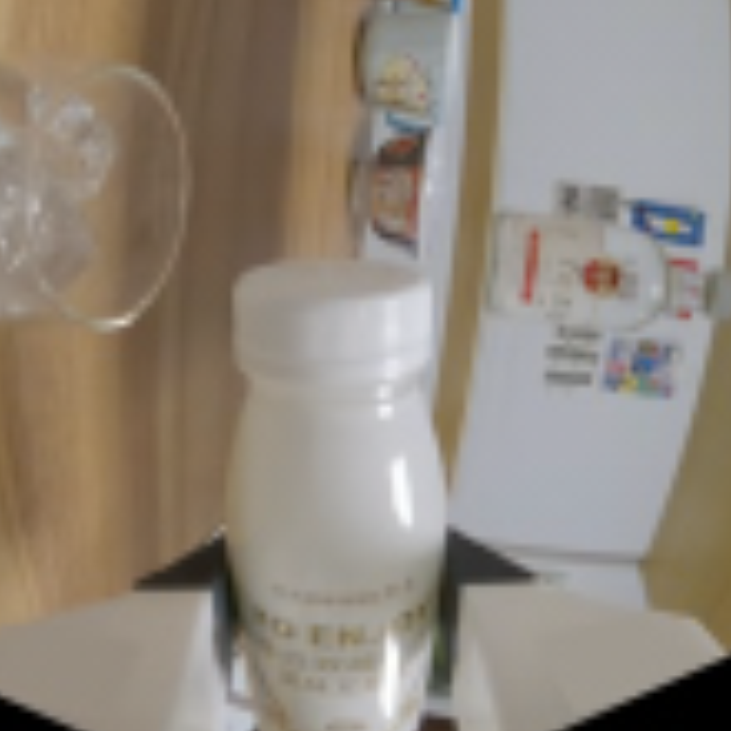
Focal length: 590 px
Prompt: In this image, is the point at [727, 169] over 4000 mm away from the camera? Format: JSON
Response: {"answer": false}

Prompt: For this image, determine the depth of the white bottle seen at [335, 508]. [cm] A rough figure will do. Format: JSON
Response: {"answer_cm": 10}

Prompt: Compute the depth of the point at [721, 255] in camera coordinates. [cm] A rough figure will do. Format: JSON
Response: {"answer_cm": 177}

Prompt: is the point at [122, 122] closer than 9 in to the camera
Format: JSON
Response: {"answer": true}

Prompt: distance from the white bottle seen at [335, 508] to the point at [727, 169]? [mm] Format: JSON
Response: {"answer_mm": 2140}

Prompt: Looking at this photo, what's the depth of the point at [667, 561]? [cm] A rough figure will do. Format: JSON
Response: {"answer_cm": 35}

